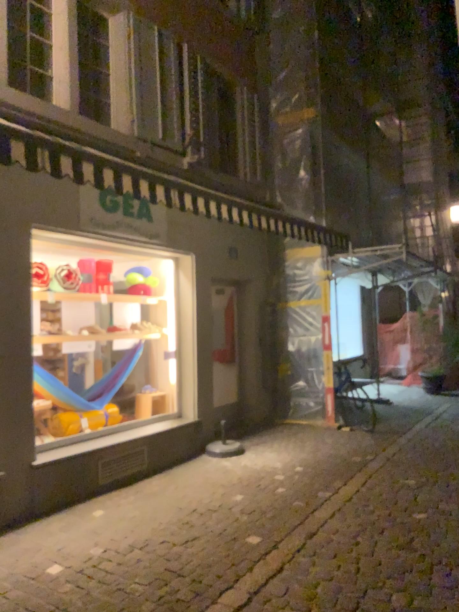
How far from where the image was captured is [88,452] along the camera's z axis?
4.70 m

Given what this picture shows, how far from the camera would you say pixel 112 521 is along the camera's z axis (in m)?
4.08

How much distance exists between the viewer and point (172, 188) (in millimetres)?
4008

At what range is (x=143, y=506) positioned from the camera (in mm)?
4375

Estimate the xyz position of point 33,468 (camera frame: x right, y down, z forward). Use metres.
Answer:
(-1.61, 1.39, 4.24)

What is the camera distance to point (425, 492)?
14.7 ft

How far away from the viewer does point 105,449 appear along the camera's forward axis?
484 cm

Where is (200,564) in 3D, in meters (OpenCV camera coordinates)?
(-0.18, 1.74, 3.38)

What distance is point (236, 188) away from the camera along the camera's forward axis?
4.77m

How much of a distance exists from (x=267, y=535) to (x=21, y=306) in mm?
2670

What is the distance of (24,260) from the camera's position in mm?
4305

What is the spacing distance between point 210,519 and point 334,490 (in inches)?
49.0

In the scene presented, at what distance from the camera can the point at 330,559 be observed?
3.42m

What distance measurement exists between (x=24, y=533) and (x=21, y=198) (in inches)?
105

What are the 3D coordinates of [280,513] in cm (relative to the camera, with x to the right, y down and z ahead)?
(42, 174, 418)

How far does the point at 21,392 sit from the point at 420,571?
3216mm
